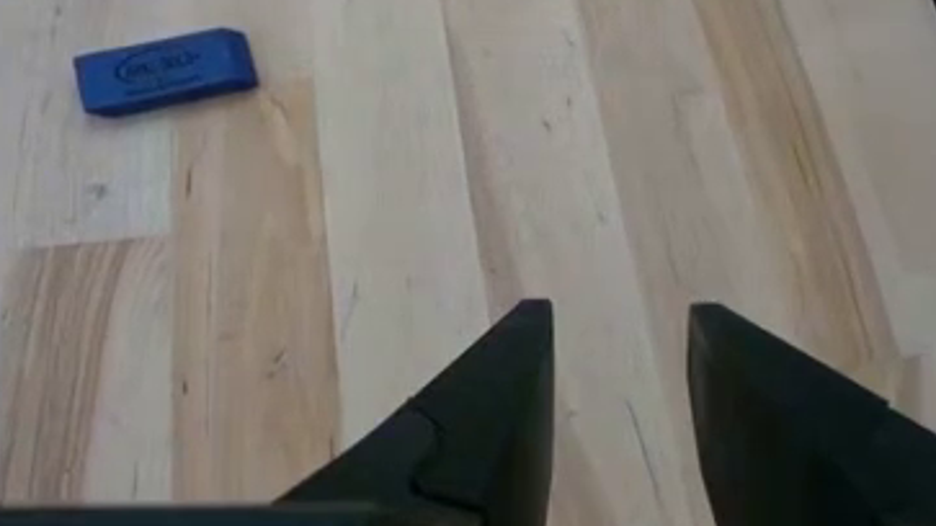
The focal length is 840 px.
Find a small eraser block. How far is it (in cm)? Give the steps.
Pixel: (168, 73)
Endpoints: (81, 89), (248, 56)
Apparent size = √((248 - 81)² + (89 - 56)²) = 170 px
Real size ≈ 4.8 cm
Distance from the camera = focal length × real size / apparent size = 840 × 4.8 / 170 = 23.7 cm
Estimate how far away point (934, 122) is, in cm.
29.3
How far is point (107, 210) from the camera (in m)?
0.234
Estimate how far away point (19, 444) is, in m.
0.207
